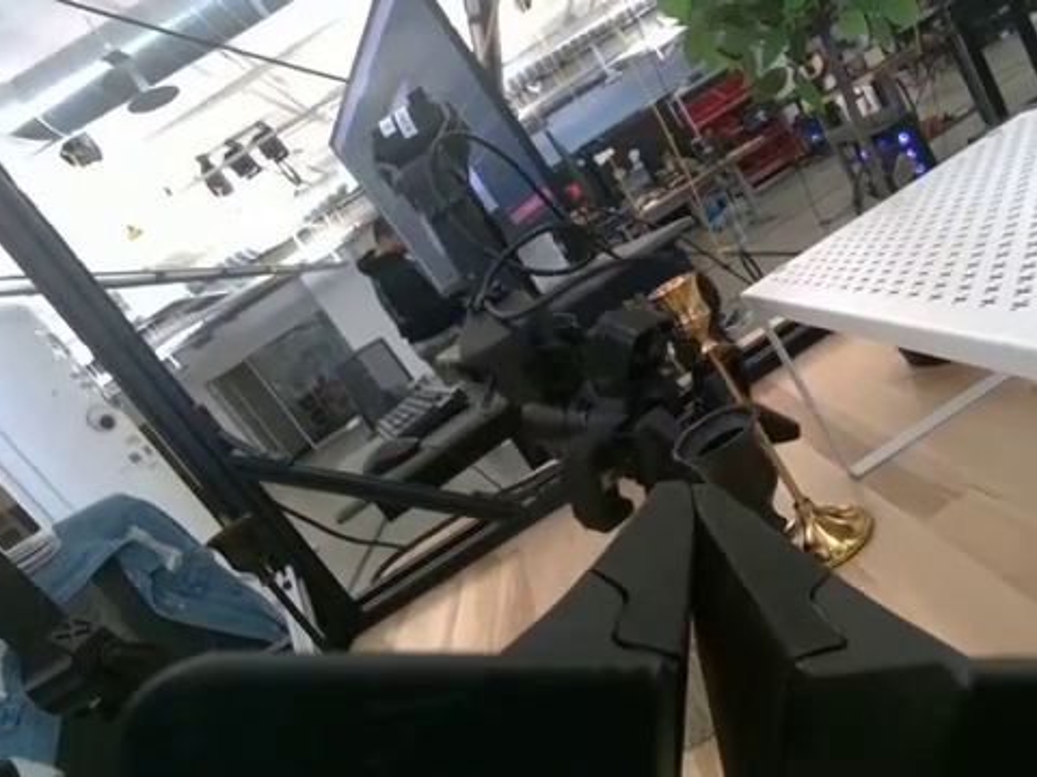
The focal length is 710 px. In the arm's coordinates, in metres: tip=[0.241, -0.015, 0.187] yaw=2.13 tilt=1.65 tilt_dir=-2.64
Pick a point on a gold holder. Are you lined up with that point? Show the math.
Gold holder: pixel (830, 527)
Going straight down, the gripper lands at: (849, 761)
Error right in the image: about 0.024 m (as if seen from straight overhead; perspective puts the point's pixel left of the landing spot)
Error up in the image: about 0.310 m
Image right, in the arm's axes = (cos(yaw), sin(yaw)) = (cos(2.13), sin(2.13)) = (-0.531, 0.848)
Image up, in the arm's axes = (-sin(yaw), cos(yaw)) = (-0.848, -0.531)
Move = error right * image right + error up * image up = 0.024 * (-0.531, 0.848) + 0.310 * (-0.848, -0.531) = (-0.276, -0.144) m
New position = tip + move = (0.241, -0.015) + (-0.276, -0.144) = (-0.035, -0.159) m
Distance to move = sqrt((-0.276)^2 + (-0.144)^2) = 0.311 m
Lined up (within 0.02 m)? 0.311 >= 0.02, so no
